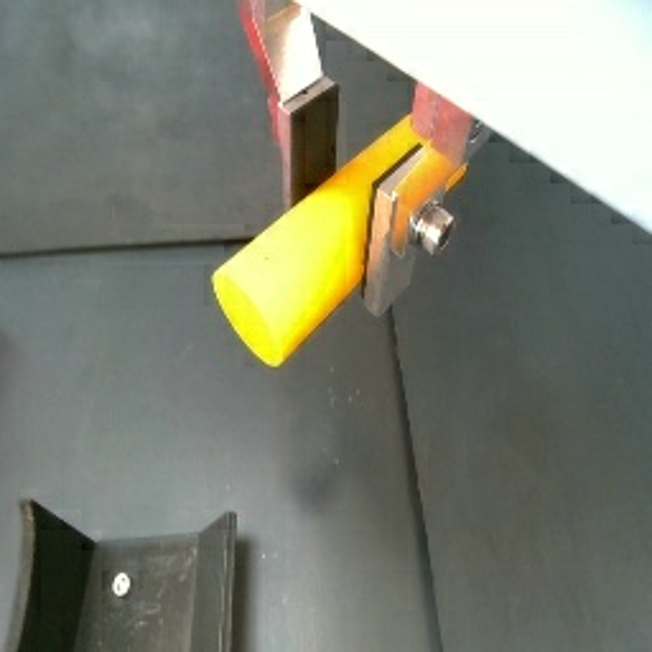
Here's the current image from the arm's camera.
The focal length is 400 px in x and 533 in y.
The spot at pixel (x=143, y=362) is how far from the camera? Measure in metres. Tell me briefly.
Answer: Estimated at 0.331 meters.
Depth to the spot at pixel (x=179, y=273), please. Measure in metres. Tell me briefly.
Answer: 0.374 meters or so.
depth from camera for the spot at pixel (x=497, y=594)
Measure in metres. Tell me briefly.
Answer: Estimated at 0.212 meters.
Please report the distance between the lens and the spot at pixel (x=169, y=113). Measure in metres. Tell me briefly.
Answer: Around 0.361 meters.
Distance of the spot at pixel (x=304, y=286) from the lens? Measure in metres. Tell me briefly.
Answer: Roughly 0.125 meters from the viewpoint.
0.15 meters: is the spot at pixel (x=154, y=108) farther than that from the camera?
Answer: yes
